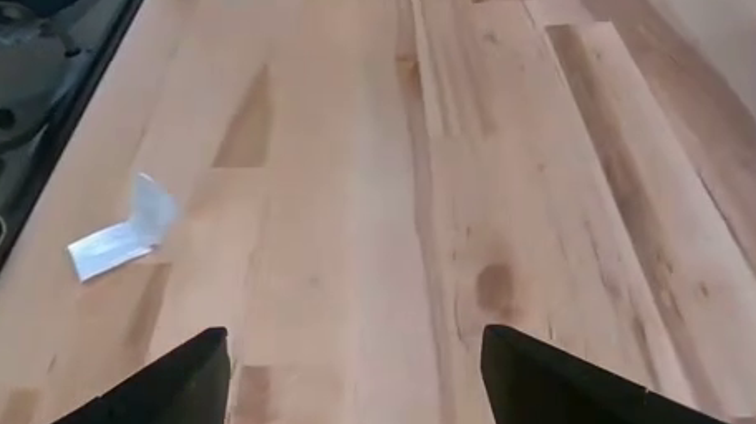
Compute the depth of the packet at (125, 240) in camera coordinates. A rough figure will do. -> 28 centimeters.
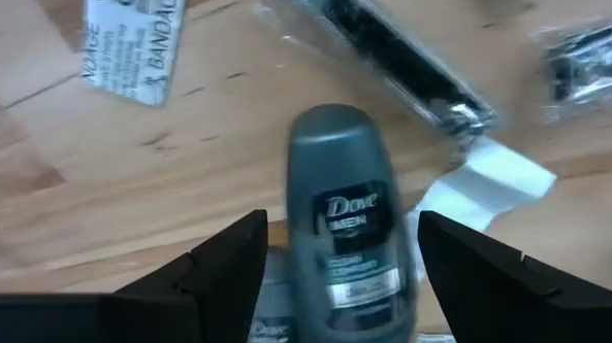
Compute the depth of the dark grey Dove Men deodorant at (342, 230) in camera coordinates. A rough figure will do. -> 11 centimeters.
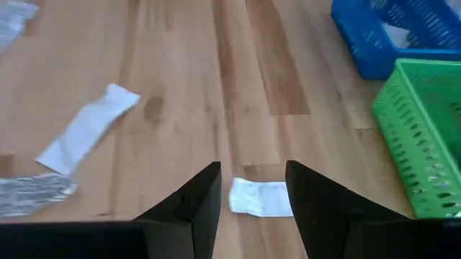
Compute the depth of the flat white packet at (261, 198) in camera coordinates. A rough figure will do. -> 19 centimeters.
